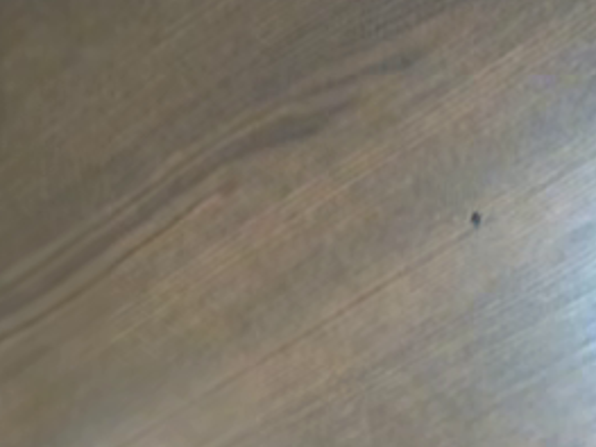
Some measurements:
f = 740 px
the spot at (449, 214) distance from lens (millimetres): 325
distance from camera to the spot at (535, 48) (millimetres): 312
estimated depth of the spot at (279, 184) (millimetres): 325
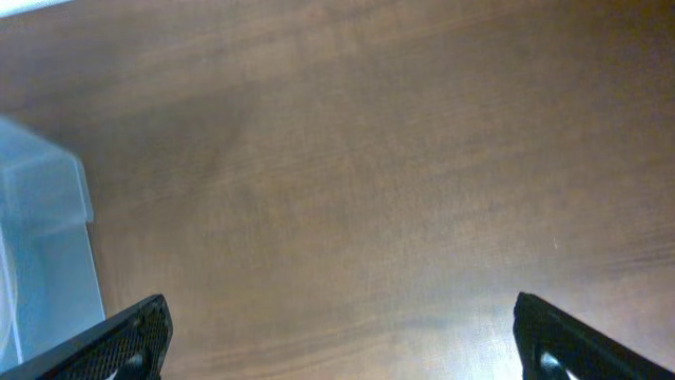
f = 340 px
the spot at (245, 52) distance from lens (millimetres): 354
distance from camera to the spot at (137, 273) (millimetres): 312
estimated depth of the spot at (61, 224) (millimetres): 320
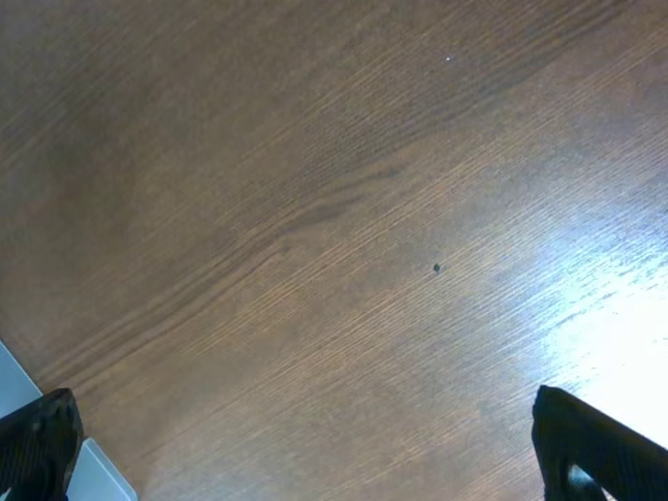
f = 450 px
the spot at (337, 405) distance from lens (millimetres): 341
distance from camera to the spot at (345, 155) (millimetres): 319
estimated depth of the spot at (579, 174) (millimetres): 317
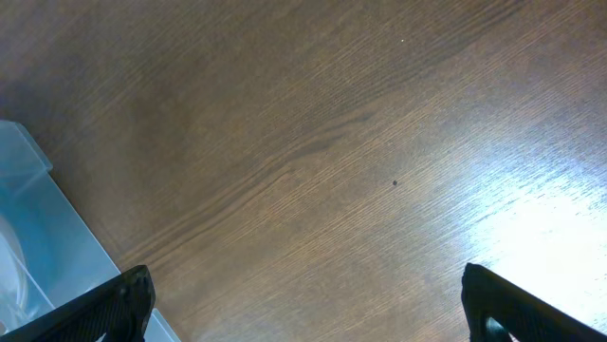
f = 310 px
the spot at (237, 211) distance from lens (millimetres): 341
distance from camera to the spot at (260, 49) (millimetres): 320
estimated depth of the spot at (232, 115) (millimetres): 330
